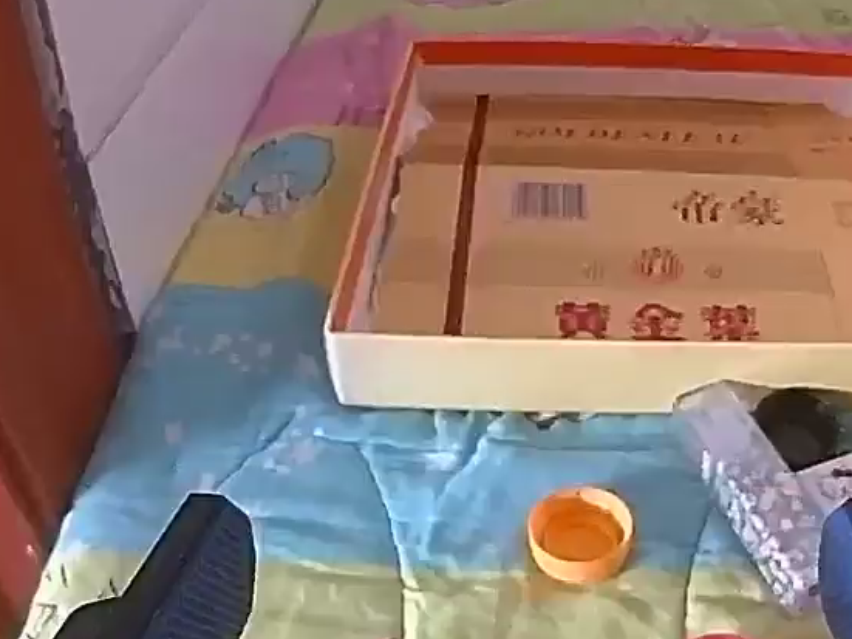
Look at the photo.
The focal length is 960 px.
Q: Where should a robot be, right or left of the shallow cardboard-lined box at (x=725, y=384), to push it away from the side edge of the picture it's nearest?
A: Right
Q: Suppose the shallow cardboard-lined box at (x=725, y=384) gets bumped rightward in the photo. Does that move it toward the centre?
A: No
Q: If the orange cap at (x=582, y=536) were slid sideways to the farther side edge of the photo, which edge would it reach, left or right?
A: Left
